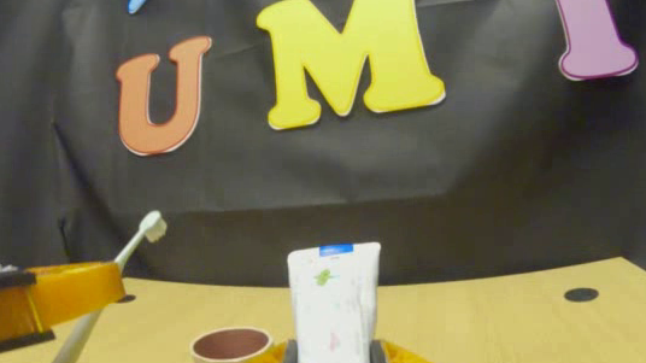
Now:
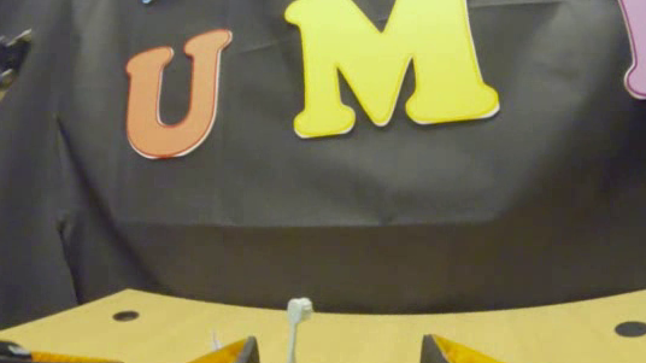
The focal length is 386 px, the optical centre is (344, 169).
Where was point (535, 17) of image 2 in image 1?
[478, 12]
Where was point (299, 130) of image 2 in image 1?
[272, 123]
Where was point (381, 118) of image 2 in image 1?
[343, 109]
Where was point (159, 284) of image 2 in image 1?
[153, 269]
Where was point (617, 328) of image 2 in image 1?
[566, 294]
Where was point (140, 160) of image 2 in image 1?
[132, 157]
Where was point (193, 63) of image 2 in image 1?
[177, 67]
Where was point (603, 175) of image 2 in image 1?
[544, 151]
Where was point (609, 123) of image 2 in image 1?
[547, 104]
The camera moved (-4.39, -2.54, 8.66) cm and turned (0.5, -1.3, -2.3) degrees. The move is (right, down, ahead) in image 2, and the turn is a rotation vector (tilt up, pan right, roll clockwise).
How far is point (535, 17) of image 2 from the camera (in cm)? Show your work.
Same point in image 1: (478, 12)
Lens distortion: too large to triangulate
Depth ≈ 53.1 cm
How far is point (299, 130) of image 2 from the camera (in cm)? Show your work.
Same point in image 1: (272, 123)
Lens distortion: too large to triangulate
Depth ≈ 68.5 cm
